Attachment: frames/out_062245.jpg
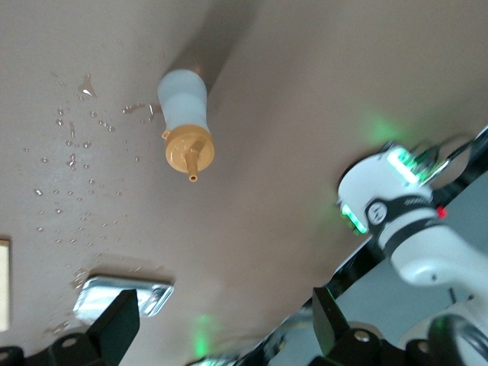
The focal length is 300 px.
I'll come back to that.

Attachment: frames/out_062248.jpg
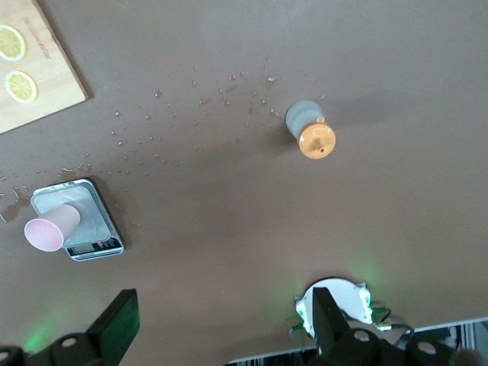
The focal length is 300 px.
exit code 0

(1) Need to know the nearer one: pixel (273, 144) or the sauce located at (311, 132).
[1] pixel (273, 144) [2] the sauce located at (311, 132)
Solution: [2] the sauce located at (311, 132)
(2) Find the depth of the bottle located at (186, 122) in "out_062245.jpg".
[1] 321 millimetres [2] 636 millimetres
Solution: [1] 321 millimetres
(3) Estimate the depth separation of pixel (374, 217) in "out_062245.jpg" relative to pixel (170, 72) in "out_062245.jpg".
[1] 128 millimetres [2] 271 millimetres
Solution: [1] 128 millimetres
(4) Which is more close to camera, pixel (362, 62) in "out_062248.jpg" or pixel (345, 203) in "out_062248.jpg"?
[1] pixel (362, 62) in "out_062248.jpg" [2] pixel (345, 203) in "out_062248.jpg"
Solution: [1] pixel (362, 62) in "out_062248.jpg"
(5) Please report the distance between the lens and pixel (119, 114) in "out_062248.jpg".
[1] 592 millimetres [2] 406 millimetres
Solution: [1] 592 millimetres
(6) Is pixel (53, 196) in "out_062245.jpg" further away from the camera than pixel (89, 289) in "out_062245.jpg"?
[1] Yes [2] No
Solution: [2] No
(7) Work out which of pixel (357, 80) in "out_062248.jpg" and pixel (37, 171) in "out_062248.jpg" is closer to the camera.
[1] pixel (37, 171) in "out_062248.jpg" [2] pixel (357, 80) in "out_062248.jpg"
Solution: [2] pixel (357, 80) in "out_062248.jpg"
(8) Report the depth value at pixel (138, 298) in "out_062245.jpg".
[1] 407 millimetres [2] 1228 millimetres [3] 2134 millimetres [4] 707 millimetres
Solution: [4] 707 millimetres
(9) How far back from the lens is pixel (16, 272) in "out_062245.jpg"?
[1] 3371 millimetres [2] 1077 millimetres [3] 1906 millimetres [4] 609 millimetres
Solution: [4] 609 millimetres
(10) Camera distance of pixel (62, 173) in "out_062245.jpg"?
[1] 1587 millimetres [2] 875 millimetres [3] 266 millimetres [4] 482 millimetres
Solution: [4] 482 millimetres
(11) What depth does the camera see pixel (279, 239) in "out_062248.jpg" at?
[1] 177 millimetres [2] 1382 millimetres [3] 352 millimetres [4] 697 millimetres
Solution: [4] 697 millimetres
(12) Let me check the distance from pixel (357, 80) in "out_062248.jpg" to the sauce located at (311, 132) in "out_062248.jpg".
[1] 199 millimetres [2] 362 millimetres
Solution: [1] 199 millimetres
